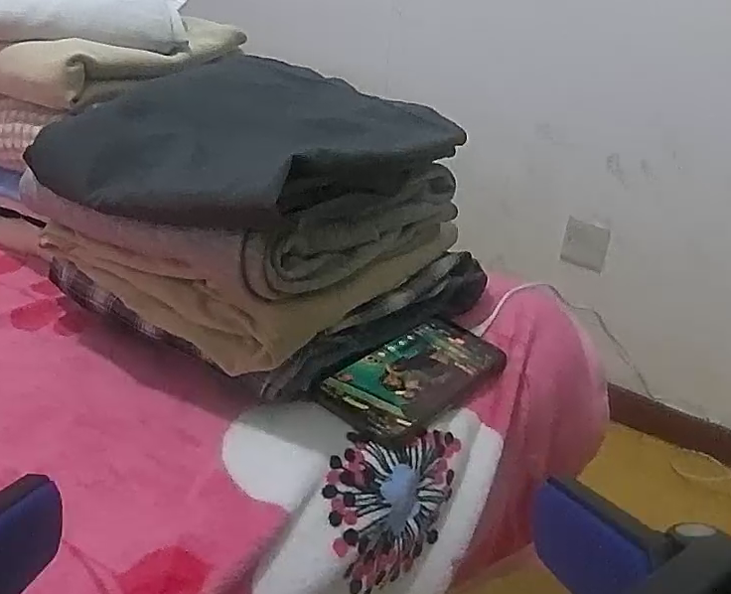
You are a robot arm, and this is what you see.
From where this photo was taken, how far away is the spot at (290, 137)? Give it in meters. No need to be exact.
0.45
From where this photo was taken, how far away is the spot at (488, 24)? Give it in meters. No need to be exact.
1.22
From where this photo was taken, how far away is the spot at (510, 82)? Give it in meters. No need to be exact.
1.25
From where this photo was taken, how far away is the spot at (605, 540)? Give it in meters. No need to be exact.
0.10
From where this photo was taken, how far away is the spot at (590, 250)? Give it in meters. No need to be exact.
1.29
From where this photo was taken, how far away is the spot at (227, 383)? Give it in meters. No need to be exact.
0.46
